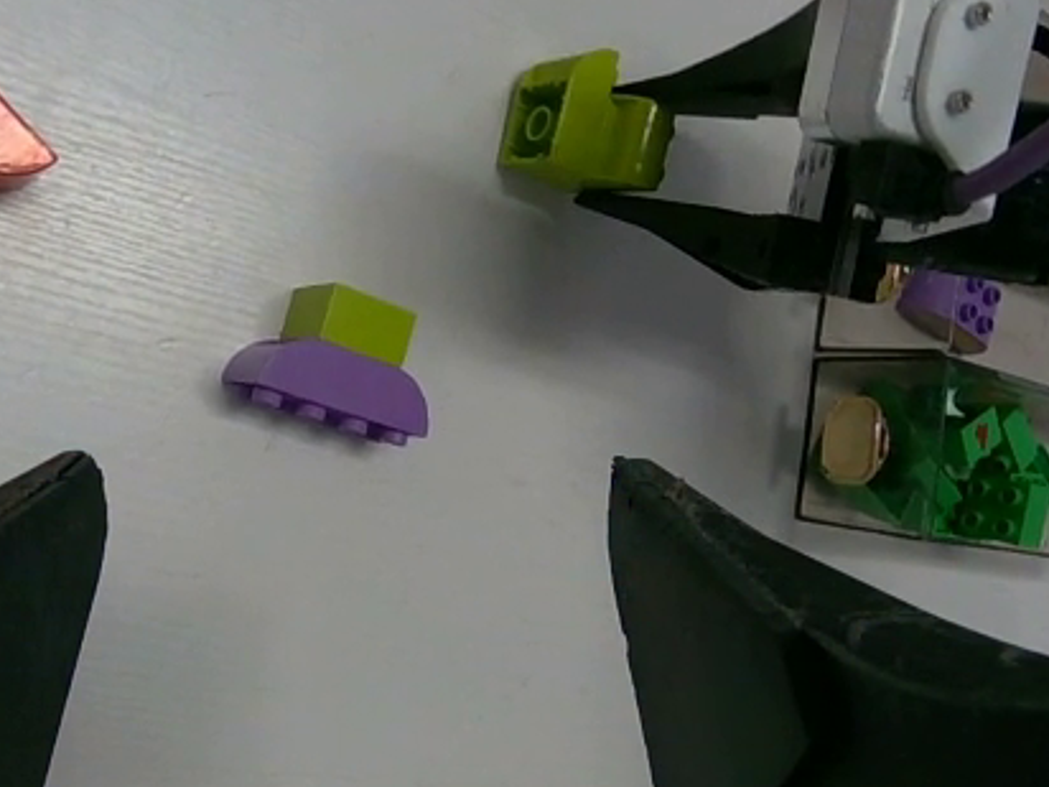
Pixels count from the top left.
> Within the camera frame, is the purple lego at 314,380 situated up or down from the green lego at 574,133?
[a] down
[b] up
a
> Is the purple lego at 314,380 too wide for gripper fingers that max out at 1 cm?
[a] No
[b] Yes
b
> Toward which side of the frame must the green lego at 574,133 be moved to get to the yellow-green brick at 342,317? Pick left or right.
[a] right
[b] left
b
> Is the green lego at 574,133 too wide for a 10 cm grip?
[a] Yes
[b] No
b
